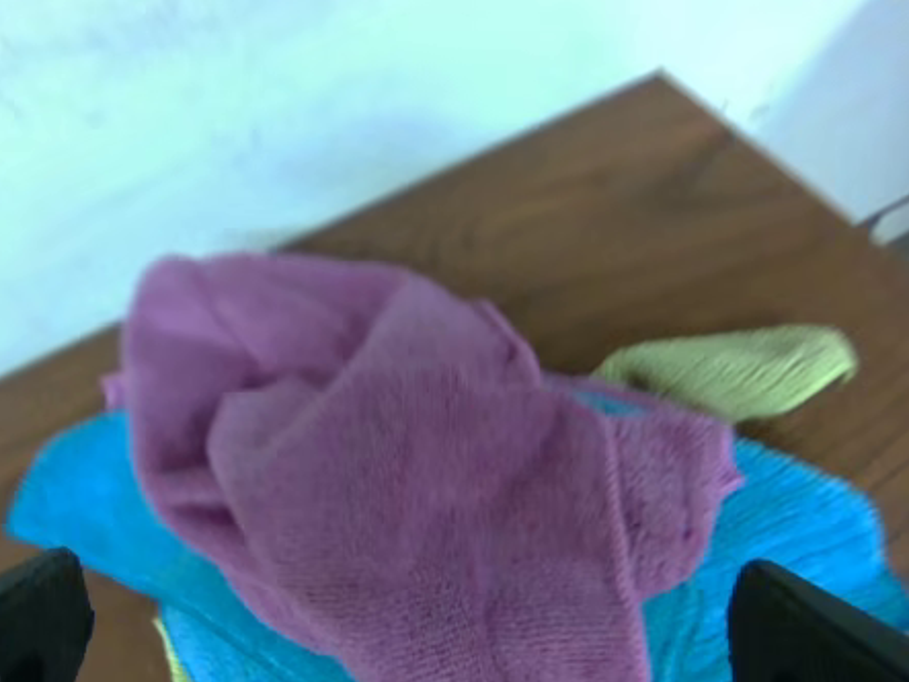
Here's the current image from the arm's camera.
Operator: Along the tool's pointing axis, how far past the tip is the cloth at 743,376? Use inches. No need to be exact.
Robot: 7 inches
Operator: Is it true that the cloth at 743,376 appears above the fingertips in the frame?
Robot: yes
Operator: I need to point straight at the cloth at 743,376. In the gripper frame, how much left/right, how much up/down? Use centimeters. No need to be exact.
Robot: 13 centimeters right; 4 centimeters down
